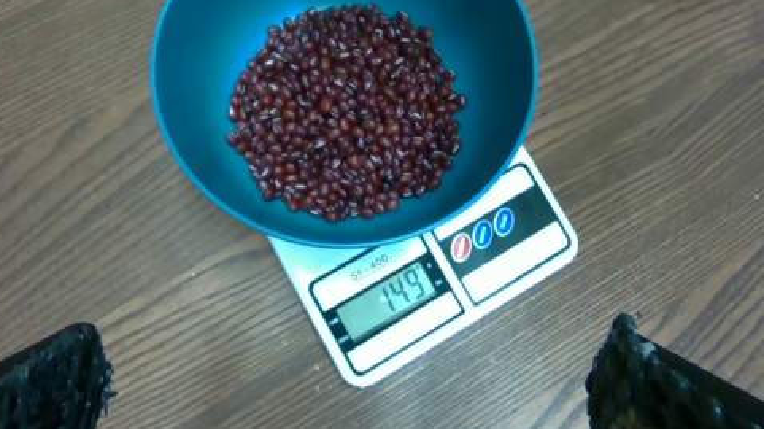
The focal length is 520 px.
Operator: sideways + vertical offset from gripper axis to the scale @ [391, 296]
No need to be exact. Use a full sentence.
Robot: To line the gripper up with the scale @ [391, 296] in its own frame, it should move 18 millimetres to the right and 111 millimetres down.
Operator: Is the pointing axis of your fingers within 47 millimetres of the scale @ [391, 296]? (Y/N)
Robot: N
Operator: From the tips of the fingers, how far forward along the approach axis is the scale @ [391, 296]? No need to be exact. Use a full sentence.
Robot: The forward distance from the fingertips along the gripper's axis to the scale @ [391, 296] is 151 millimetres.
